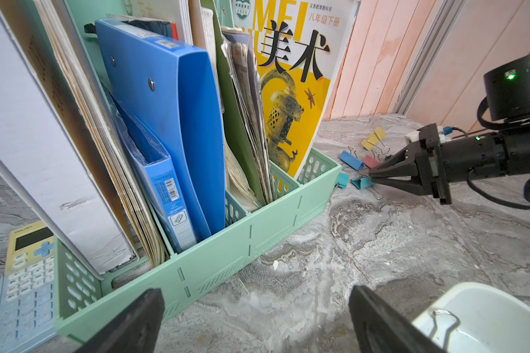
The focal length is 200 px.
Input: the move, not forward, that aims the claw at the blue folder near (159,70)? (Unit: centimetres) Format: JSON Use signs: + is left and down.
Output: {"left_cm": 6.0, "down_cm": -9.0}
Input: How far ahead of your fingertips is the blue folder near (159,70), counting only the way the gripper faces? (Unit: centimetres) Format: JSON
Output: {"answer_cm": 7.7}
